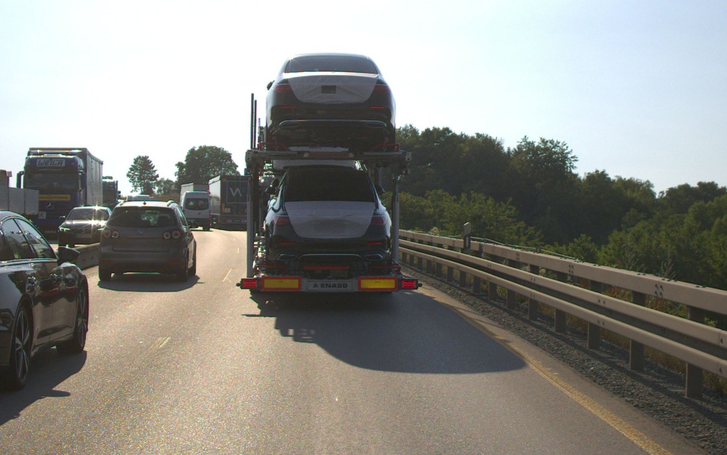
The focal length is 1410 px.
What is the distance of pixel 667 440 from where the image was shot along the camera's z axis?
30.2 ft

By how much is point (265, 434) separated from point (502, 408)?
2197mm

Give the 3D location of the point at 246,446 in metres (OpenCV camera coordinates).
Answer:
(-0.74, 1.37, 8.89)

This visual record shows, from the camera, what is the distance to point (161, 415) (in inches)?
391

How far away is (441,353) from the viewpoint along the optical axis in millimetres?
14426

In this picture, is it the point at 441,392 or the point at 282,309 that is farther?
the point at 282,309

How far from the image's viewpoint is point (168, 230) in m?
26.7

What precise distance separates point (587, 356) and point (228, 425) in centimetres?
574

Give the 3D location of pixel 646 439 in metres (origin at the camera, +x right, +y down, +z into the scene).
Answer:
(1.84, 1.37, 9.19)

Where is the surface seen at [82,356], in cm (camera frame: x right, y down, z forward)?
(-270, 123, 1355)

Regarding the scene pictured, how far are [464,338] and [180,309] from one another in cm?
568

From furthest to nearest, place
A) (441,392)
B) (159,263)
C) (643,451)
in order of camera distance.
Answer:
1. (159,263)
2. (441,392)
3. (643,451)

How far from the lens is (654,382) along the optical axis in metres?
12.3

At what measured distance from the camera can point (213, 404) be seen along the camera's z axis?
421 inches

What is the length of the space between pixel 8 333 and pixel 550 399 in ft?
14.0

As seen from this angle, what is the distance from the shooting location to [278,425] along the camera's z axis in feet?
31.6

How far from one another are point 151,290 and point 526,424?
14853 millimetres

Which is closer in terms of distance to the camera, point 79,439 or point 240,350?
point 79,439

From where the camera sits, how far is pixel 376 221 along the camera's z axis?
1955cm

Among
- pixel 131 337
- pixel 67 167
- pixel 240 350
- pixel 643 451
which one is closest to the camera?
pixel 643 451

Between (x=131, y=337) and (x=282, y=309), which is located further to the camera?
(x=282, y=309)

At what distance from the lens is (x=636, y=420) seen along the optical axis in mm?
10074

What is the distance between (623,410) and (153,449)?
12.1 ft
